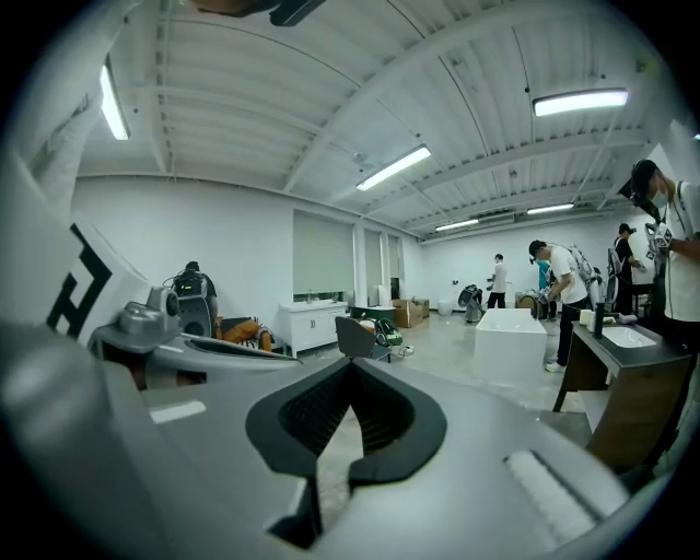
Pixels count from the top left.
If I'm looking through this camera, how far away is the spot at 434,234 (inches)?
203.1 inches

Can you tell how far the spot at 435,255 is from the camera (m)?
5.145 metres

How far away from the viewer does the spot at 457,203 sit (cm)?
339.9 centimetres

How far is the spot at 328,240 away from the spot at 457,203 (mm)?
3177 millimetres

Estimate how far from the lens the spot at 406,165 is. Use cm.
177.6 centimetres

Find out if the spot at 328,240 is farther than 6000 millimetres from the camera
No

